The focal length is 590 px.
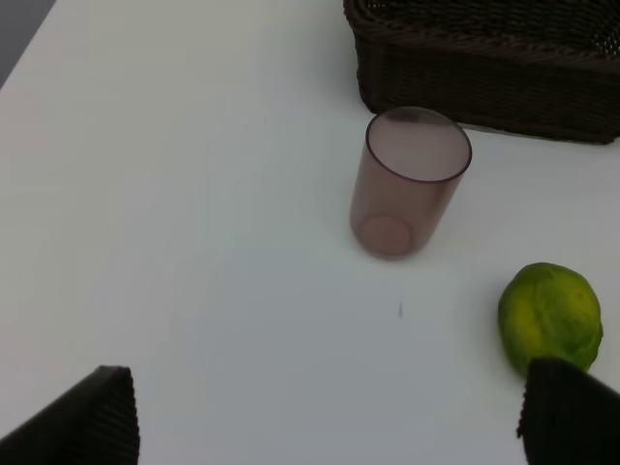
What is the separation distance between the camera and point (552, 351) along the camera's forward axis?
0.355 meters

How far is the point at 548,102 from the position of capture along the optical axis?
0.490 metres

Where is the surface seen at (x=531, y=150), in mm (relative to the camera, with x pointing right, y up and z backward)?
(190, 76, -521)

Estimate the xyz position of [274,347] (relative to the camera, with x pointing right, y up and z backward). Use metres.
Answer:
(-0.027, -0.072, -0.384)

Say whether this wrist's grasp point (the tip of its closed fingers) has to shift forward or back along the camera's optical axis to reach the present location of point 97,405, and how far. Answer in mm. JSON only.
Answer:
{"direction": "back", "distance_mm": 23}

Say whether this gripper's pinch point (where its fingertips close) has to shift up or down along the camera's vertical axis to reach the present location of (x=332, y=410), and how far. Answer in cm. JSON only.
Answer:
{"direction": "down", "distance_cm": 7.7}

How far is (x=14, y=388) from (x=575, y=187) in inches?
17.56

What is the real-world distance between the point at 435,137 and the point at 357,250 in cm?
10.1

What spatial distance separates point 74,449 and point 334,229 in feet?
1.185

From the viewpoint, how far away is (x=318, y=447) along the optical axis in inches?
13.74

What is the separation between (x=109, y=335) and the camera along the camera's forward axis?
1.238 ft

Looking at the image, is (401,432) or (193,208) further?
(193,208)

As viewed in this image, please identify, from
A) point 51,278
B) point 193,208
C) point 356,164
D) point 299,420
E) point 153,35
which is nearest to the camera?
point 299,420

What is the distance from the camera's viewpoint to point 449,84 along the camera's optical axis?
0.485 metres

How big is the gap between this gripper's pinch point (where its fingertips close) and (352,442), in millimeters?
247

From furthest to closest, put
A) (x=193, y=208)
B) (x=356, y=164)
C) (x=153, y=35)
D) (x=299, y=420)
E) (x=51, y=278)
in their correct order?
(x=153, y=35) → (x=356, y=164) → (x=193, y=208) → (x=51, y=278) → (x=299, y=420)

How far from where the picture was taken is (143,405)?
0.354 metres

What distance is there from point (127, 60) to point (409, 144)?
28.4cm

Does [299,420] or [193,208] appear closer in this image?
[299,420]

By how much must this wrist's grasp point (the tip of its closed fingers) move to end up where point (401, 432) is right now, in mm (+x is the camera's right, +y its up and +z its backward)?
(49, -89, -236)

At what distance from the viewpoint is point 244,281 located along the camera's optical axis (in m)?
0.411

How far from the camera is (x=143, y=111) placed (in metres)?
0.497

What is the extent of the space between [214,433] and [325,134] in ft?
0.877

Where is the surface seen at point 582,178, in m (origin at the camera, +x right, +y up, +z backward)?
(0.229, 0.050, -0.508)

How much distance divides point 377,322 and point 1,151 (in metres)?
0.314

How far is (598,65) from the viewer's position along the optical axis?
1.459ft
